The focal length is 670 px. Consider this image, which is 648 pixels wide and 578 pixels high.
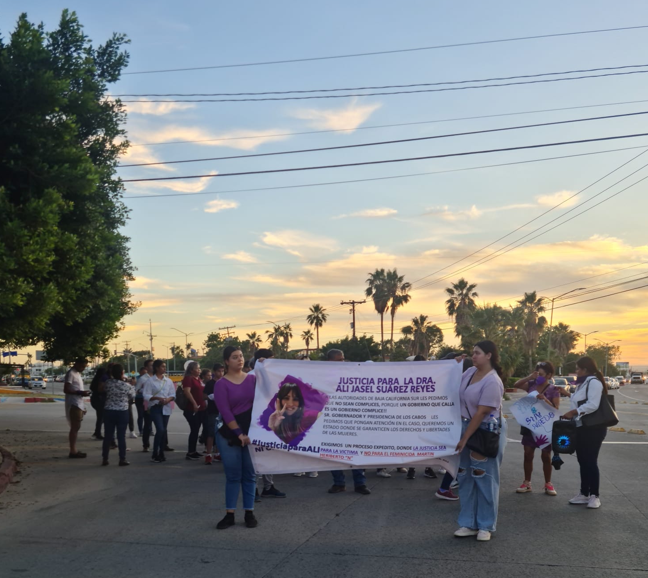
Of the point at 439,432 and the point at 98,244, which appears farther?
the point at 98,244

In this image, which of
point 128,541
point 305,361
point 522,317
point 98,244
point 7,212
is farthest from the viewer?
point 522,317

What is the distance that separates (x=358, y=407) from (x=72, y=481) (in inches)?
208

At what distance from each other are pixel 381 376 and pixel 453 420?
3.14 ft

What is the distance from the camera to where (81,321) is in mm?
13061

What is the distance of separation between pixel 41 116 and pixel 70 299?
9.80 feet

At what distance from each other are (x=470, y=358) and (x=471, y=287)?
62.4 meters

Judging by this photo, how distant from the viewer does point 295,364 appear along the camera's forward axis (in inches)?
313

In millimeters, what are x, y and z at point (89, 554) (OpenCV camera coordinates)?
(-2121, 2407, 6142)

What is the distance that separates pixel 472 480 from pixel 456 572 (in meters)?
1.38

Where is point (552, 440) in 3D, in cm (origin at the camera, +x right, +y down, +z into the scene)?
(276, 183, 815)

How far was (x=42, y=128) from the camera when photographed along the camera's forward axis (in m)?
10.6

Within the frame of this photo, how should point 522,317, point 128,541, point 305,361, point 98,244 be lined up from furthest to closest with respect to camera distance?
point 522,317
point 98,244
point 305,361
point 128,541

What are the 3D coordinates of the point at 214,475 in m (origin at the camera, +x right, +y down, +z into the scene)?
(-1.75, 2.98, 10.84)

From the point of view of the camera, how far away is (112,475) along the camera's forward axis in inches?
431

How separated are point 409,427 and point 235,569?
260cm

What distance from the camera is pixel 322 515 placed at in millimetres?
7660

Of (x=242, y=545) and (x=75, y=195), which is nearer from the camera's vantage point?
(x=242, y=545)

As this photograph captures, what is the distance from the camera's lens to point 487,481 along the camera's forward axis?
21.4 ft

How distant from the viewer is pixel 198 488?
9610mm

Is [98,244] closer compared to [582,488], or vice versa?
[582,488]

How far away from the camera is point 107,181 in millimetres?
12567

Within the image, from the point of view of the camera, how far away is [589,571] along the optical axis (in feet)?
17.8
